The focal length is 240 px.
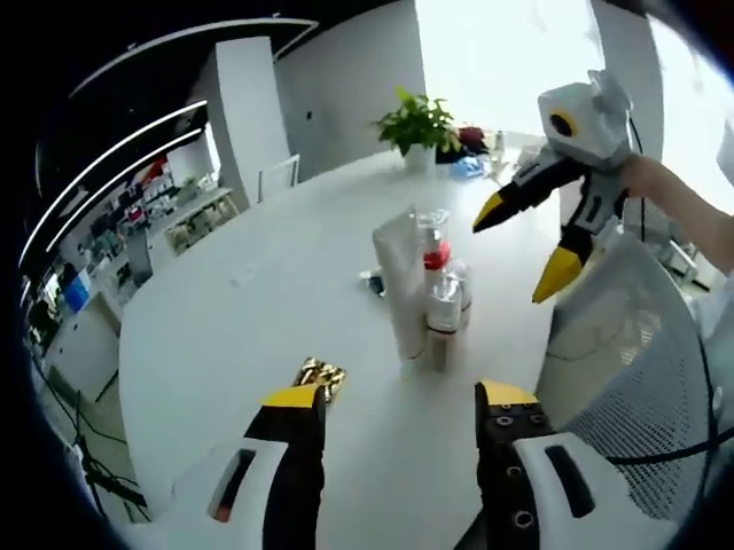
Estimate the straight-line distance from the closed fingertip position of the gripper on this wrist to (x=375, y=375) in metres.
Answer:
0.166

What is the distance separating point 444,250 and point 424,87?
7.844ft

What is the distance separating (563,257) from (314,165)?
3311 mm

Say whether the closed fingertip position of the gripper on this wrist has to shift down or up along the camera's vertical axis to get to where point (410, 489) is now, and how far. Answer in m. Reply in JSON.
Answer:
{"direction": "down", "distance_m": 0.147}

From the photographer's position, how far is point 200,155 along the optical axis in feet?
11.427

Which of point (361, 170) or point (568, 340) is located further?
point (361, 170)

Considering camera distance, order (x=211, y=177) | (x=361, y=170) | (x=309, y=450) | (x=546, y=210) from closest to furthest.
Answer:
(x=309, y=450)
(x=546, y=210)
(x=361, y=170)
(x=211, y=177)

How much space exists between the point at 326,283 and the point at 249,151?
2.462 metres

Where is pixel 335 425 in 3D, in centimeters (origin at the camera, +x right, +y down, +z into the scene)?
(-6.1, 15.9, 23.0)

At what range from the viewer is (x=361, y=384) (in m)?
0.269

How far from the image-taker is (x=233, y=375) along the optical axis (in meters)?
0.288

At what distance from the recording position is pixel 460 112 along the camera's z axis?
70.84 inches

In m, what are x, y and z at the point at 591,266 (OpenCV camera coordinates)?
(0.278, -0.021, 0.252)

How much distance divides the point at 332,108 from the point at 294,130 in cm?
68.5

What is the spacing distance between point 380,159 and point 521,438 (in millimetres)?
1490

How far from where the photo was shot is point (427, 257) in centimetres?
22.6

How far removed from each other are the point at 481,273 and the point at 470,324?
0.388ft

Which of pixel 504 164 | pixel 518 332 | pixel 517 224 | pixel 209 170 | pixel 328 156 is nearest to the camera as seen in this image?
pixel 518 332

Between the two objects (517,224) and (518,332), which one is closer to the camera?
(518,332)

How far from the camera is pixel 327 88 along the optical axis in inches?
82.12

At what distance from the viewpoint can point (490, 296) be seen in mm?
354

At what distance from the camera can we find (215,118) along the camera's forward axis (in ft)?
5.327

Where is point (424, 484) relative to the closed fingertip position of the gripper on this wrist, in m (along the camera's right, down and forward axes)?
(0.035, 0.142, 0.046)

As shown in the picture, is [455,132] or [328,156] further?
[328,156]

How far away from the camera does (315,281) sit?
17.33 inches

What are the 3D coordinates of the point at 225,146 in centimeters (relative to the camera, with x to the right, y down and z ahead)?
(-174.1, -142.8, 181.1)

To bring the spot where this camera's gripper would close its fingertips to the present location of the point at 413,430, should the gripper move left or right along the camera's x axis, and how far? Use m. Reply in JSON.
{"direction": "right", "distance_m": 0.026}
